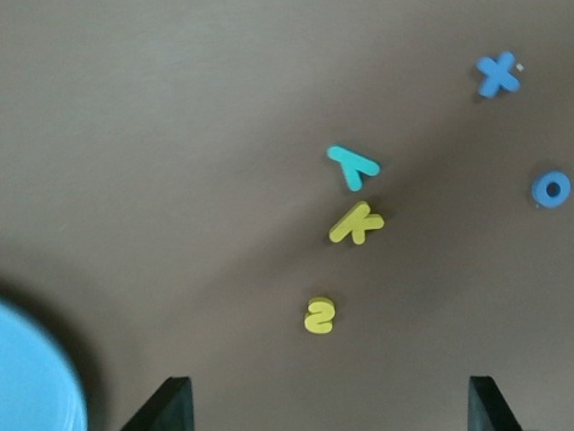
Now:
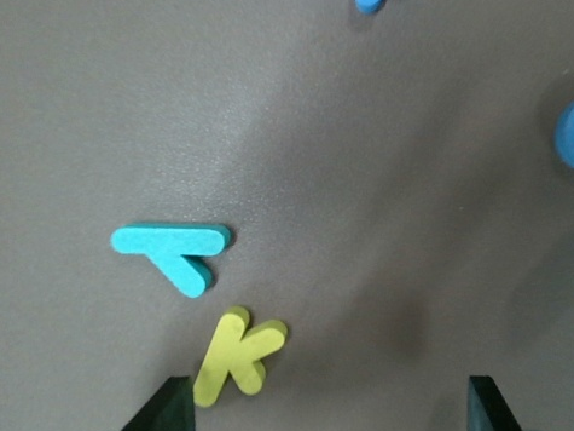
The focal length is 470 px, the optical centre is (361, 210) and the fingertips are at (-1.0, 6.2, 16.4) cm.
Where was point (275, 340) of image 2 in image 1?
[378, 223]
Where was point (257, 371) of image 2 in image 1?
[364, 235]
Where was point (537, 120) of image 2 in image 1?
[529, 173]
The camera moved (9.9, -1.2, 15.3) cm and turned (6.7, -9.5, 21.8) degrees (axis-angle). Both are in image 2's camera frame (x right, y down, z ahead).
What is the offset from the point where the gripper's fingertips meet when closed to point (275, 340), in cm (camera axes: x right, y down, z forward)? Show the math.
Match in image 1: (378, 223)
Lens distortion: small
Corrected for the turn = (378, 223) rotated by (-6.7, 9.5, -21.8) degrees = (470, 256)
Shift in x = 470 - 275 = 195 px
Pixels from centre = 470 - 361 = 109 px
Depth = (focal length · move right - pixels from centre · move ahead) / shift = (470 · 9.9 - 109 · 15.3) / 195 = (4653 - 1667.7) / 195 = 2985.3 / 195 = 15.3 cm
Right of the camera = (x - centre x) · depth / focal length = (275 - 361) · 15.3 / 470 = -2.8 cm
Down from the camera = (y - centre y) · depth / focal length = (340 - 210) · 15.3 / 470 = 4.2 cm
From the fingertips = (right, down, depth) - fingertips = (-2.8, 4.2, 15.3) - (-1.0, 6.2, 16.4) = (-1.8, -2.0, -1.1) cm
Between the fingers? no
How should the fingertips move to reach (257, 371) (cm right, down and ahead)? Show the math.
Match in image 1: (364, 235)
Lens distortion: small
Corrected for the turn = (364, 235) rotated by (-6.7, 9.5, -21.8) degrees = (461, 272)
Shift in x = 461 - 257 = 204 px
Pixels from centre = 461 - 361 = 100 px
Depth = (focal length · move right - pixels from centre · move ahead) / shift = (470 · 9.9 - 100 · 15.3) / 204 = (4653 - 1530) / 204 = 3123 / 204 = 15.3 cm
Right of the camera = (x - centre x) · depth / focal length = (257 - 361) · 15.3 / 470 = -3.4 cm
Down from the camera = (y - centre y) · depth / focal length = (371 - 210) · 15.3 / 470 = 5.2 cm
From the fingertips = (right, down, depth) - fingertips = (-3.4, 5.2, 15.3) - (-1.0, 6.2, 16.4) = (-2.4, -1.0, -1.1) cm
Between the fingers? maybe
